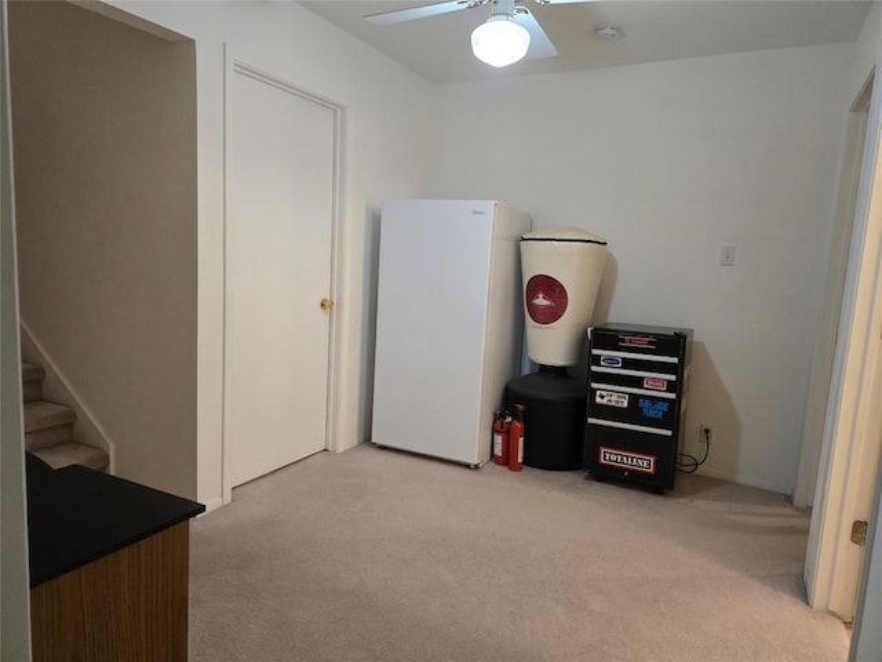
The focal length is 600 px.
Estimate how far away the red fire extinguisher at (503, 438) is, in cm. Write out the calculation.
Edges: (503, 410), (498, 465)
Physical size ~ 32.0 cm
Size in pixels = sqrt((503 - 498)**2 + (465 - 410)**2) = 55 px
Depth = focal length * physical size / size in pixels = 600 * 32.0 / 55 = 349.1 cm
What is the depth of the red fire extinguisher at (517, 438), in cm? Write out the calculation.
Edges: (518, 403), (515, 471)
Physical size ~ 39.1 cm
Size in pixels = sqrt((518 - 515)**2 + (471 - 403)**2) = 68 px
Depth = focal length * physical size / size in pixels = 600 * 39.1 / 68 = 345.0 cm
